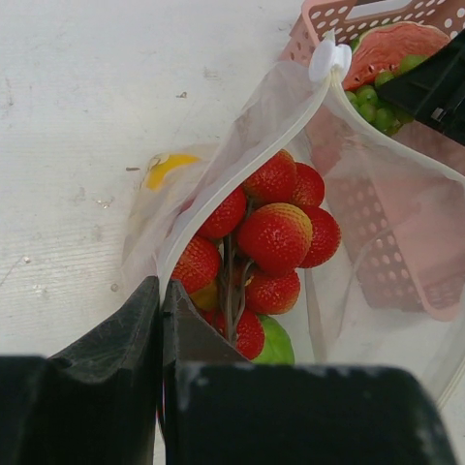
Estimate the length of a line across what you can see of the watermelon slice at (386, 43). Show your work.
True span ≈ 4.2 cm
Opposite edges: (379, 27), (397, 66)
Span in the image = √((397 - 379)² + (66 - 27)²) = 43 px
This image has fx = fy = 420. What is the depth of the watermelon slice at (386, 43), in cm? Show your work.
Depth = focal length · true span / span in the image = 420 · 4.2 / 43 = 41.0 cm
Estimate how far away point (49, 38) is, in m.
0.396
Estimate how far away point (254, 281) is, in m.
0.242
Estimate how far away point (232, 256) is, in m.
0.238
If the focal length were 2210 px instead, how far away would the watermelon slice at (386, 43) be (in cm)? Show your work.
Depth = focal length · true span / span in the image = 2210 · 4.2 / 43 = 215.9 cm
